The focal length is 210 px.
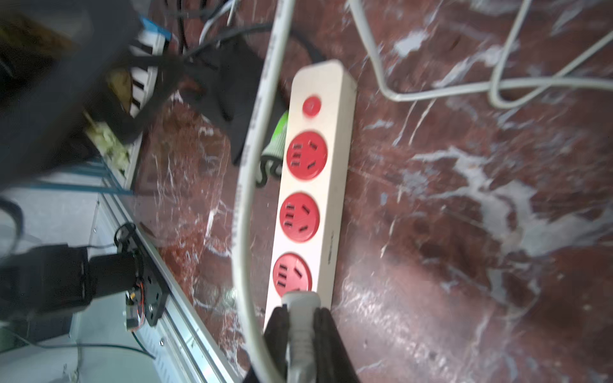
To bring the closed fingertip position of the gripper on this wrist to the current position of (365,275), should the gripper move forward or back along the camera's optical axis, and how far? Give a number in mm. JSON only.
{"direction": "forward", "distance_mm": 70}

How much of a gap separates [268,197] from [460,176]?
0.162m

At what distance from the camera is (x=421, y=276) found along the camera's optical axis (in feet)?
0.473

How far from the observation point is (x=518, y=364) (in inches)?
4.58

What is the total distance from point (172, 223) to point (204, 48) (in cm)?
23.9

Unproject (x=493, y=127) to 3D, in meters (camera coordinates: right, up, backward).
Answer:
(0.115, 0.036, -0.128)

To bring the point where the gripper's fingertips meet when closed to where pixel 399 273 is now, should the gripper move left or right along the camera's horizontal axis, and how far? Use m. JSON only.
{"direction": "right", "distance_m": 0.070}

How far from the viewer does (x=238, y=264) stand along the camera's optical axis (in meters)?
0.074

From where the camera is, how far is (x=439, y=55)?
0.477ft

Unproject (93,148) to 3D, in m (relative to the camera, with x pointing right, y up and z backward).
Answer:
(-0.152, 0.031, -0.158)

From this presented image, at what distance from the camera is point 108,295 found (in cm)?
33.3

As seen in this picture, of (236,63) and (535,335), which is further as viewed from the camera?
(236,63)

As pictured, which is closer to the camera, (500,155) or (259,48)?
(500,155)

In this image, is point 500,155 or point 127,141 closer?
point 500,155

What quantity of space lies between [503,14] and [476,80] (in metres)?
0.036

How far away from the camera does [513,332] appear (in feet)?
0.388

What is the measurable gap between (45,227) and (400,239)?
0.768m

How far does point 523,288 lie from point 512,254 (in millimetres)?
17

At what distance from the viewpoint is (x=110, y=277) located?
1.094 feet

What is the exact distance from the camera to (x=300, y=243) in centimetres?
16.6

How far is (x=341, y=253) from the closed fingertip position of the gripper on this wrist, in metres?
0.089

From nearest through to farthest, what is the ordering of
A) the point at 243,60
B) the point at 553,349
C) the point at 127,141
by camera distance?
the point at 553,349 < the point at 127,141 < the point at 243,60

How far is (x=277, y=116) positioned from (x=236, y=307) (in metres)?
0.199

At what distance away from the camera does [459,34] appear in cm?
14.0

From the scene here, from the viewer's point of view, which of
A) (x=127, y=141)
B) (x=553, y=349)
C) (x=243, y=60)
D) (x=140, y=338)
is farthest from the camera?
(x=140, y=338)

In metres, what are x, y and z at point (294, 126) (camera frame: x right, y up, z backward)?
(-0.004, 0.050, -0.174)

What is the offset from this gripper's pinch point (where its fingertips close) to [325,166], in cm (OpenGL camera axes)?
(1.9, 6.9, -6.4)
